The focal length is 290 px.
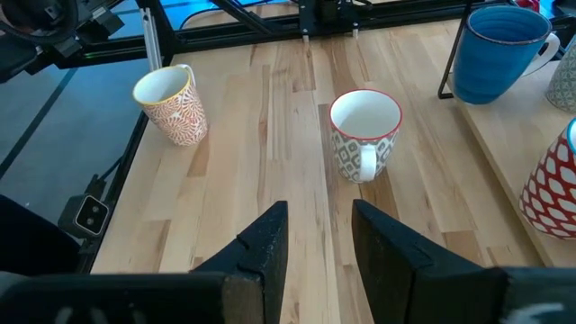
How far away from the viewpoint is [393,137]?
33.0 centimetres

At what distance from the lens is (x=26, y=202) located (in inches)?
61.44

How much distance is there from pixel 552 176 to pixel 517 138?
0.14 meters

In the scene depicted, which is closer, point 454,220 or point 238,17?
point 454,220

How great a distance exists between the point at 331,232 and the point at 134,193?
304 millimetres

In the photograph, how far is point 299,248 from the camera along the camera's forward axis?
0.36 meters

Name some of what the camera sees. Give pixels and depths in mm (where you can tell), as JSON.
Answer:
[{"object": "orange-patterned mug", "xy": [172, 103], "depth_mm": 411}, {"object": "grey-patterned mug", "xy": [364, 135]}]

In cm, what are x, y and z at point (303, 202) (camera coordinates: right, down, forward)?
(1.4, 5.4, 40.2)

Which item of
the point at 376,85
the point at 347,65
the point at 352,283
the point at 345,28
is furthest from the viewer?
the point at 345,28

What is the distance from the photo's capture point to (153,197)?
0.44 metres

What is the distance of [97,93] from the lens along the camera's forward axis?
6.899ft

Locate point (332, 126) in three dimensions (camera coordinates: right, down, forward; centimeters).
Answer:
(4.6, -4.2, 34.0)

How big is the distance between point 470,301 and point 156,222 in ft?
1.41

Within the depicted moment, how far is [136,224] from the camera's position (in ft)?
1.35

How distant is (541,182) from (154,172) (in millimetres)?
492

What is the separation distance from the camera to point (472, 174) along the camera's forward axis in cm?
39.5

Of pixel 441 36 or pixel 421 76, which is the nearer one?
pixel 421 76

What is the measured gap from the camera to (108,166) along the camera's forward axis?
46.3 cm
